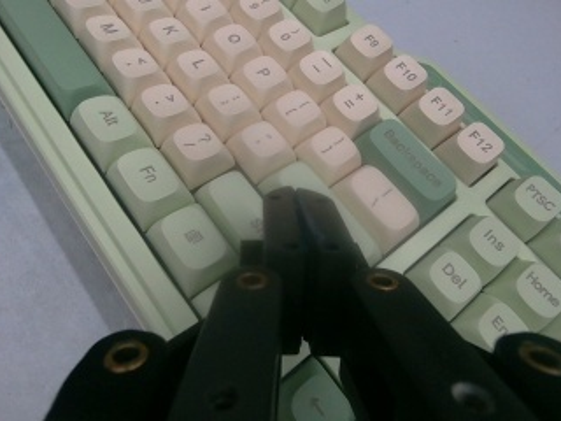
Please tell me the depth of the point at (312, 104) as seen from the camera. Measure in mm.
The depth is 134 mm.
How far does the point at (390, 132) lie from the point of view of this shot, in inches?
5.2 in.
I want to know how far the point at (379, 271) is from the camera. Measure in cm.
Depth: 7.4 cm.
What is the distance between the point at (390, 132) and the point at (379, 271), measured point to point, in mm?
73 mm
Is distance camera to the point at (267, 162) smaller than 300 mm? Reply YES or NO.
YES
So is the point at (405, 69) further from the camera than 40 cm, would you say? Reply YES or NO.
NO
